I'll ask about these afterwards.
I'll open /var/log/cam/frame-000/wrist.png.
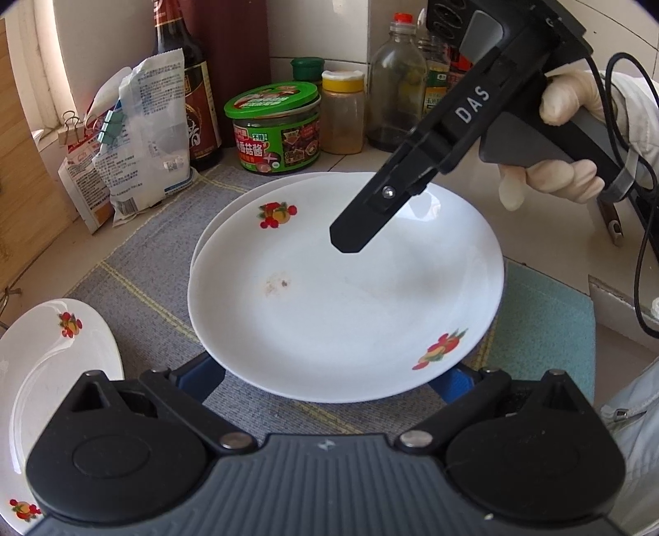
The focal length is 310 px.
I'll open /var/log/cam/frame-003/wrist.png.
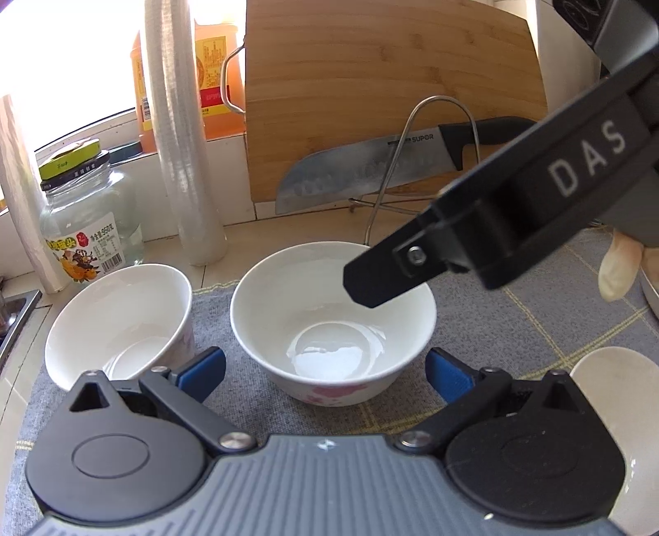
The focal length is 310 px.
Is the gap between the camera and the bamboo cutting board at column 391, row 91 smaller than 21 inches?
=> Yes.
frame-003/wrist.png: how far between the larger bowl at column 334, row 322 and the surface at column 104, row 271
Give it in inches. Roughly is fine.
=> Approximately 9 inches.
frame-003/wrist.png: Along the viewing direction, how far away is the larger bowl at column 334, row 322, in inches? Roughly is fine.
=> 8 inches, roughly.
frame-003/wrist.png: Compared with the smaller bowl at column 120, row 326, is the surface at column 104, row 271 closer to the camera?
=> No.
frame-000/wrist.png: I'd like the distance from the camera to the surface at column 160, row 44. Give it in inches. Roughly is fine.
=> Close to 8 inches.
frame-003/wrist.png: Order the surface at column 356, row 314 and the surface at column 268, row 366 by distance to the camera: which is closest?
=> The surface at column 268, row 366 is nearer.
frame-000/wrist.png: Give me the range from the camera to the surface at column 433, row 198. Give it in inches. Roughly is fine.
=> The depth is 8 inches.
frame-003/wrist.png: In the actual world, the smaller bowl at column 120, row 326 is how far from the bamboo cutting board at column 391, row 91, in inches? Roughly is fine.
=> I'd say 12 inches.
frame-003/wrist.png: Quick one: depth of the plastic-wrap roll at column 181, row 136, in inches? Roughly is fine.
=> 9 inches, roughly.
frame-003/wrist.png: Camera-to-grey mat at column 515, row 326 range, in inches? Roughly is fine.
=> The depth is 8 inches.
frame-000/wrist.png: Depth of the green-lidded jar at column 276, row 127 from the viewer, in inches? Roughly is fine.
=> It's 11 inches away.
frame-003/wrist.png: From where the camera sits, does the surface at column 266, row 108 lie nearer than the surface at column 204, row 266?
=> Yes.
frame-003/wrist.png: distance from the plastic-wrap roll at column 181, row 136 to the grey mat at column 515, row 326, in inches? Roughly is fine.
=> ~12 inches
